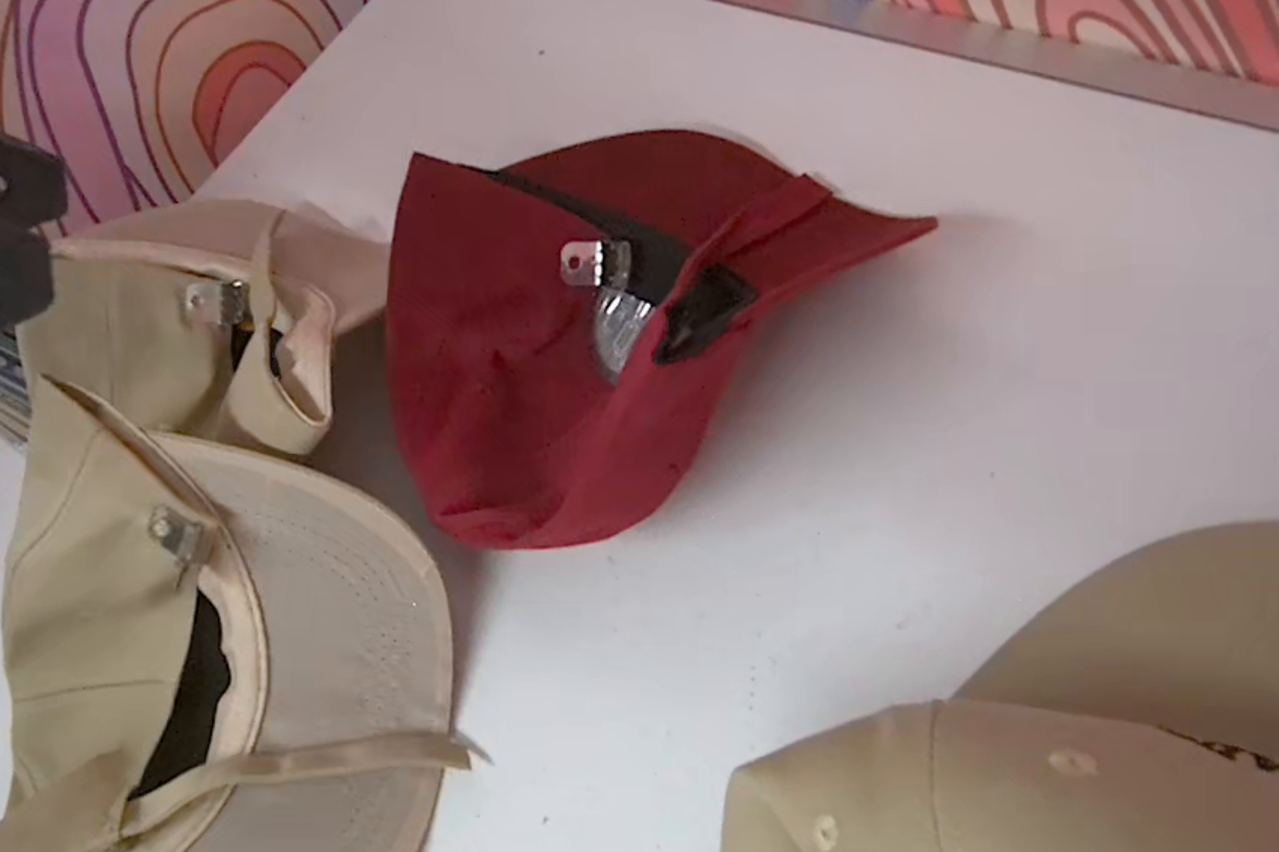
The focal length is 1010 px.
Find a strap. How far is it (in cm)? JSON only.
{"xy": [399, 749], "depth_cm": 39.7}
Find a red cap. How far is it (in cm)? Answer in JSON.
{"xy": [710, 217], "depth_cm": 43.8}
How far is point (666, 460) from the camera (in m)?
0.37
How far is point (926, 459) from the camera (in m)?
0.38
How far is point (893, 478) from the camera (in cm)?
38.6
